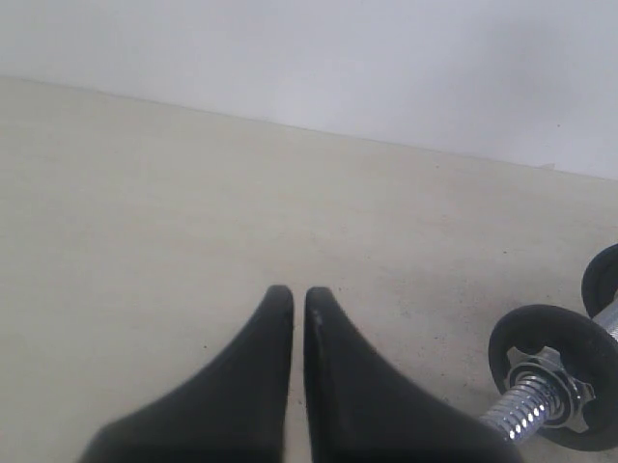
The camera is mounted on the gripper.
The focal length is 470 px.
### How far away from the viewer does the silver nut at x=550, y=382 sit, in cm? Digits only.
29

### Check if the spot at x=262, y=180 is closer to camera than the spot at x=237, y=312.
No.

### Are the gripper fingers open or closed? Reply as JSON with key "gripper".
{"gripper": "closed"}

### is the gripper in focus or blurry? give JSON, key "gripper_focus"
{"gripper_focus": "blurry"}

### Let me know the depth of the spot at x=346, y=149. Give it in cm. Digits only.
64

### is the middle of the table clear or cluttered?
The middle of the table is clear, with nothing resting on it.

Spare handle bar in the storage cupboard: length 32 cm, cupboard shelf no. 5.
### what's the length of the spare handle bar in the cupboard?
32 cm

